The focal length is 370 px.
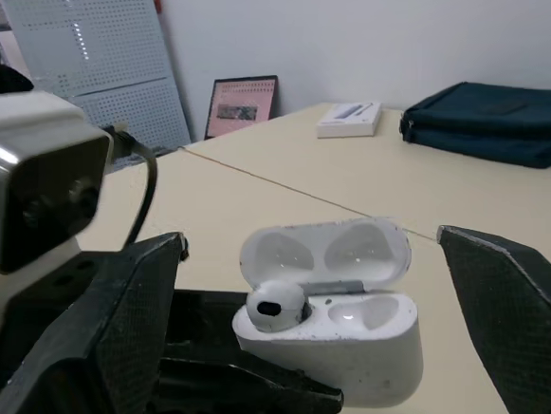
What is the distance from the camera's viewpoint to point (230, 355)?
0.101 metres

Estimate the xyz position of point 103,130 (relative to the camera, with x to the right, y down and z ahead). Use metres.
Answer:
(-0.056, -0.025, 0.121)

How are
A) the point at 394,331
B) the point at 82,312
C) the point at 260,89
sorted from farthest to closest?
1. the point at 260,89
2. the point at 394,331
3. the point at 82,312

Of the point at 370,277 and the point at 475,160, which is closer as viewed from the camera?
the point at 370,277

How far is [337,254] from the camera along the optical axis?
0.374ft

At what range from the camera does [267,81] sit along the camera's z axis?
0.992 m

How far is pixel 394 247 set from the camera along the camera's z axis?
0.360ft

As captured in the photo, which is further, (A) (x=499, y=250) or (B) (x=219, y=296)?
(B) (x=219, y=296)

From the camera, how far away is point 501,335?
75 mm

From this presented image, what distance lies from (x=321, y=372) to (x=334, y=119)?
636 millimetres

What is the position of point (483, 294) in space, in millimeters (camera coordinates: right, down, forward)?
(46, 20, 81)

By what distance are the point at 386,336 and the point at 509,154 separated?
0.464 meters

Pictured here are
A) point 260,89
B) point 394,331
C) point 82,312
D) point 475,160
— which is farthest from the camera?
point 260,89

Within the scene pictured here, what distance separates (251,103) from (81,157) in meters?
0.959

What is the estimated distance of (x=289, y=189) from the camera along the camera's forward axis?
19.18 inches

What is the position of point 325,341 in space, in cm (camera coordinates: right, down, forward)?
(1.3, 3.4, 9.5)

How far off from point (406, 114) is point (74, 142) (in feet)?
1.809

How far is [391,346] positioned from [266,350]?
3.3 cm

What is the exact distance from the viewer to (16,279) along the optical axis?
116mm

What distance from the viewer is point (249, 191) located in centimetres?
49.6

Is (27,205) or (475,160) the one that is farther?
(475,160)

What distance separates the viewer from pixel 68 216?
11.5cm

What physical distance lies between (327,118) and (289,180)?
0.833 feet
